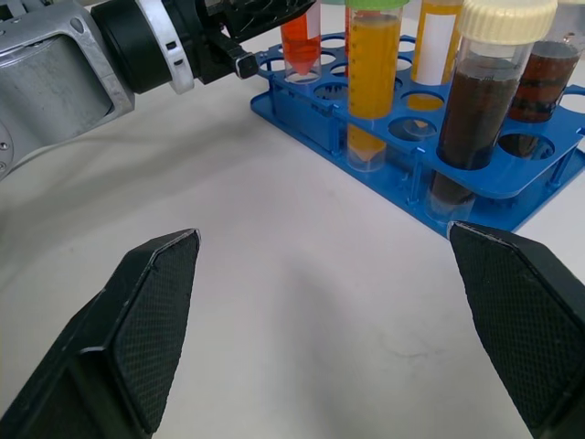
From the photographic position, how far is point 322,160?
27.9 centimetres

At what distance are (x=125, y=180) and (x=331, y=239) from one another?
167mm

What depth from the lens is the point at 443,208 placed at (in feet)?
0.711

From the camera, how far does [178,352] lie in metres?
0.082

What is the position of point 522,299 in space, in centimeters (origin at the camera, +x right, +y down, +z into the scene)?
(4.6, 1.6, 7.0)

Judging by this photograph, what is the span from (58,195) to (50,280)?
88mm

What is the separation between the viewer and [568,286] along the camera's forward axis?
64 mm

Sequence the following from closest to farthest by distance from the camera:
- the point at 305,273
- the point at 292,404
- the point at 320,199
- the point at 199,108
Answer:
the point at 292,404
the point at 305,273
the point at 320,199
the point at 199,108

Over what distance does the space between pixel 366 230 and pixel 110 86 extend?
16.4cm

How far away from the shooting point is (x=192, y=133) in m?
0.321

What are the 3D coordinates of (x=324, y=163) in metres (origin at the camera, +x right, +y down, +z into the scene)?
(0.028, -0.042, 0.275)

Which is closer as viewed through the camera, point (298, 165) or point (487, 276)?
point (487, 276)

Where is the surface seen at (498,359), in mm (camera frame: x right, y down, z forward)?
(46, 31, 77)

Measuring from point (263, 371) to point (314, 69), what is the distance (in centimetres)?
22.8

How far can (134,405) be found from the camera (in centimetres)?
6.2

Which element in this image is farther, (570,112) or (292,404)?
(570,112)

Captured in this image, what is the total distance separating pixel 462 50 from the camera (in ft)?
0.554

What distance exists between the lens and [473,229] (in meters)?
0.090

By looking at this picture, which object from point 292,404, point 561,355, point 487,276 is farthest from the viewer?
point 292,404

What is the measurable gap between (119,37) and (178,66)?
1.26 inches

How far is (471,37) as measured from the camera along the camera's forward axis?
160 mm

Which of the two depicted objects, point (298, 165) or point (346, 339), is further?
point (298, 165)

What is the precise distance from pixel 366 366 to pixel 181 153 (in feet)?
0.728
